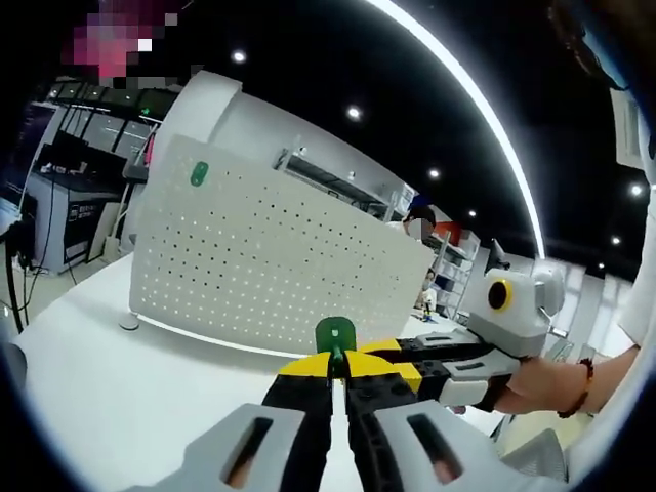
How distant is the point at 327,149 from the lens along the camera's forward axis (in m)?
2.889

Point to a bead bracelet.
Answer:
[580, 401]

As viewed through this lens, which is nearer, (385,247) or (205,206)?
(205,206)

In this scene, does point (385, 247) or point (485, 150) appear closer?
point (385, 247)

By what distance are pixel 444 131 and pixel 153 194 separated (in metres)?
3.049

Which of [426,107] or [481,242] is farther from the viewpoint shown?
[481,242]

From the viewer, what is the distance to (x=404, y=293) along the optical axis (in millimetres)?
577

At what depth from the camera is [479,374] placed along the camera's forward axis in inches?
3.97

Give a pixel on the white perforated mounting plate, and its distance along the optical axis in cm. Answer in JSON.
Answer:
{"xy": [277, 267], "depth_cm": 41.1}

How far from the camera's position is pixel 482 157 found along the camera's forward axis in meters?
2.358

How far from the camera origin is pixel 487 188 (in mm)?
2961

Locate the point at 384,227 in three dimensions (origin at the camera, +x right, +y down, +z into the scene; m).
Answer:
(0.122, -0.058, 0.505)

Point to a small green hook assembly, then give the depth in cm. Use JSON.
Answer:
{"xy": [334, 333], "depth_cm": 12.5}

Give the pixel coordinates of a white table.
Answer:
(113, 378)

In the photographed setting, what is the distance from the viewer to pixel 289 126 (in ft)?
8.471

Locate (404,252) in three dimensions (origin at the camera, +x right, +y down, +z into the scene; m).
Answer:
(0.186, 0.003, 0.547)

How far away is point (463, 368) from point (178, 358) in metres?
0.410

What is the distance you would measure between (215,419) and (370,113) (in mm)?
3134

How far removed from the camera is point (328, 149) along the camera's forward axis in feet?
9.516

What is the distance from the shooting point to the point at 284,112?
251.0cm

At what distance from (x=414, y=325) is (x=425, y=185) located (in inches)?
130.53
